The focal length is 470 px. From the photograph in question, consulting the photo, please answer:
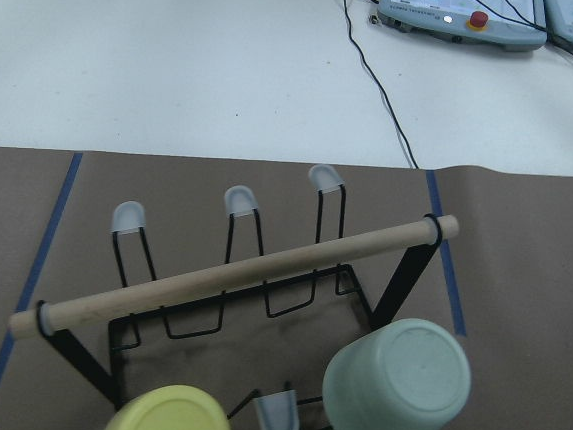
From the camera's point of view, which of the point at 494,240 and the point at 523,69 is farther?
the point at 523,69

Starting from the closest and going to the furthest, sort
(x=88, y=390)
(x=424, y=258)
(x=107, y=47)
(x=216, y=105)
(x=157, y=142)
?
(x=424, y=258)
(x=88, y=390)
(x=157, y=142)
(x=216, y=105)
(x=107, y=47)

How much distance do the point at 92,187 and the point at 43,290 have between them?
123 millimetres

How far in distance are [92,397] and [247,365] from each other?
5.08 inches

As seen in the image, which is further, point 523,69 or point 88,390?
point 523,69

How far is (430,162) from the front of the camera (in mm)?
688

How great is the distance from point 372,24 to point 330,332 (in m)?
0.654

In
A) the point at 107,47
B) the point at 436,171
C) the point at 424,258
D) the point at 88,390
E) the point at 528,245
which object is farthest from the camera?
the point at 107,47

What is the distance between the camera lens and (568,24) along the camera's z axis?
2.811 feet

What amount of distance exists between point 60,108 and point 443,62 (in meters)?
0.638

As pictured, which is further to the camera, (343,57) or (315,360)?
(343,57)

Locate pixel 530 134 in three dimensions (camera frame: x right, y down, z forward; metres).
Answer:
(0.380, -0.126, 0.734)

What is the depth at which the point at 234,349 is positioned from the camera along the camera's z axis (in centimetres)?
40.5

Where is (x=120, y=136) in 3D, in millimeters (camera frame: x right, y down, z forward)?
(-244, -115, 677)

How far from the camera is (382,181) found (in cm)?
52.7

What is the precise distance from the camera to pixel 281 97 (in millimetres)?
746

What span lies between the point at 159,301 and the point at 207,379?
0.167m

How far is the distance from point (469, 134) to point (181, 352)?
0.552m

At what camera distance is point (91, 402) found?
1.232ft

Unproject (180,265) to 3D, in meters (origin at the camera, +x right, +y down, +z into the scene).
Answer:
(-0.103, 0.049, 0.450)

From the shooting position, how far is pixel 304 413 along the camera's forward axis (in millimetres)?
377

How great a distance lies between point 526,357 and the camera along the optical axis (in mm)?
426

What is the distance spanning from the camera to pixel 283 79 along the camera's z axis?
76.9cm
